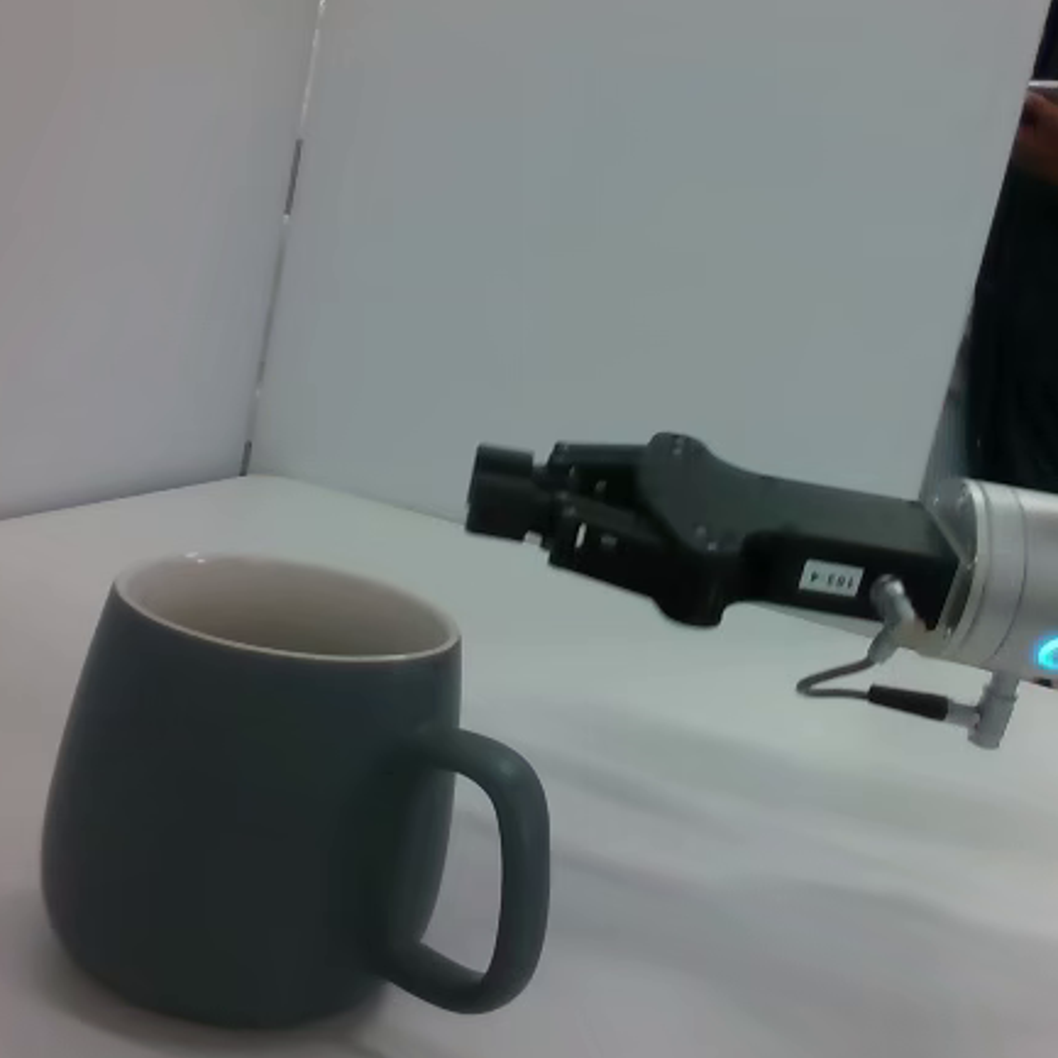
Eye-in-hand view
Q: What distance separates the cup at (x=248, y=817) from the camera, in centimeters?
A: 31.6
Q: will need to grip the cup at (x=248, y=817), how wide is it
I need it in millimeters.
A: 112
